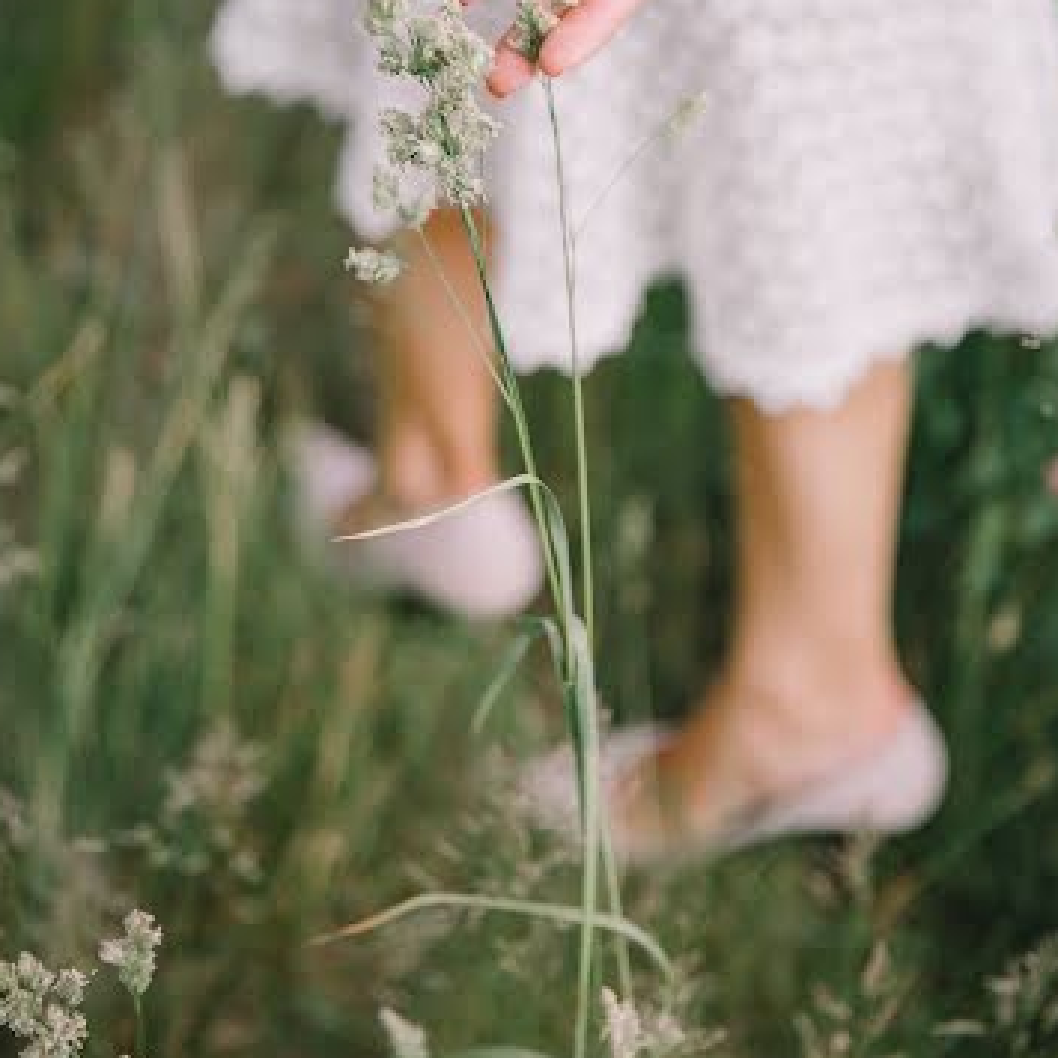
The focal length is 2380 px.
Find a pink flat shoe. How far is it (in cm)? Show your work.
Pixel: (803, 809)
Opposite edges: (529, 809), (946, 779)
Apparent span = sqrt((946 - 529)^2 + (809 - 779)^2) = 418 px
Real span: about 19.8 cm
Depth = focal length * real span / apparent span = 2380 * 19.8 / 418 = 112.7 cm
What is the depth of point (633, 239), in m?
1.04
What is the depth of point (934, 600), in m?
1.25
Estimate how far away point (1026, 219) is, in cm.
99.6
